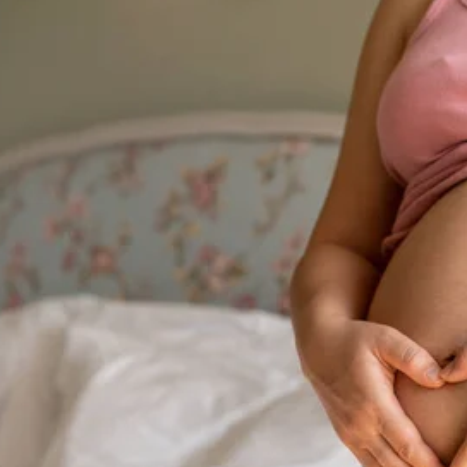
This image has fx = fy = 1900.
From where the picture was taken, the white pillow at pixel (188, 450) is about 8 feet away.
